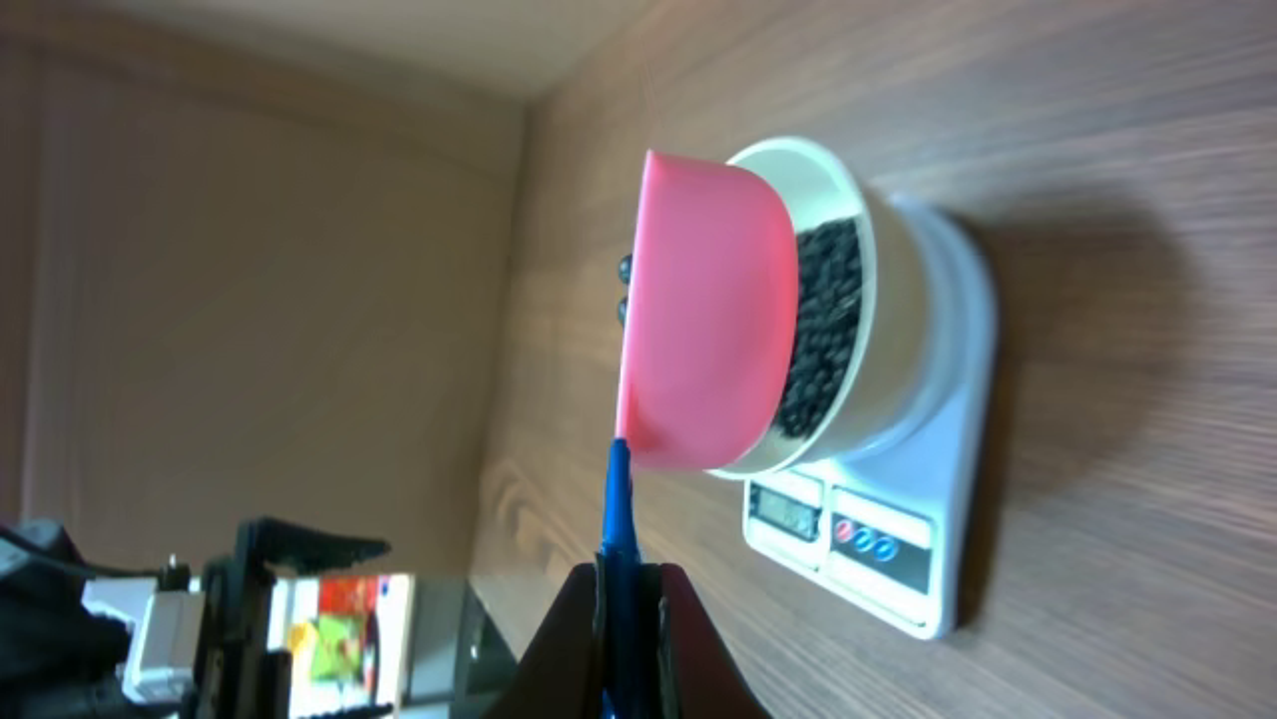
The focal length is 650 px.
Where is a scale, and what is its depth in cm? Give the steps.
Location: (858, 516)
Opposite edges: (830, 590), (989, 281)
Span in the image = √((989 - 830)² + (590 - 281)²) = 348 px
Physical span ≈ 18.7 cm
Distance from the camera = focal length · physical span / span in the image = 650 · 18.7 / 348 = 34.9 cm
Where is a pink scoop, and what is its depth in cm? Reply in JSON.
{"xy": [715, 412], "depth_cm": 13.2}
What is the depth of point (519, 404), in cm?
93.0
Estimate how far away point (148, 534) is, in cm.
88.1
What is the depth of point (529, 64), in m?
0.883
